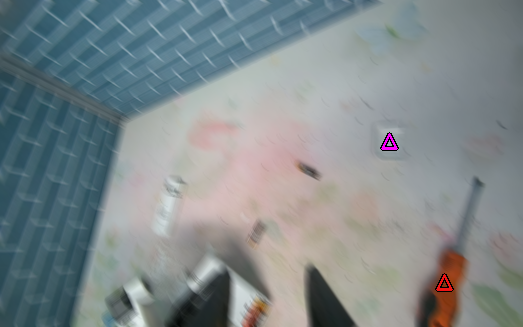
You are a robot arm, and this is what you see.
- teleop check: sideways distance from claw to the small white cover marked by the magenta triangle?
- right: 20.8 cm
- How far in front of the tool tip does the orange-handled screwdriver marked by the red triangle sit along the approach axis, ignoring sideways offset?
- 7.8 cm
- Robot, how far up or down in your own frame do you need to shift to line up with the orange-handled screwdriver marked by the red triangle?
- down: 12.5 cm
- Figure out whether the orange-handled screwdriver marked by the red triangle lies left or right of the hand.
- right
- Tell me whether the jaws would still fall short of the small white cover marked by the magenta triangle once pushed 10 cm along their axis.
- yes
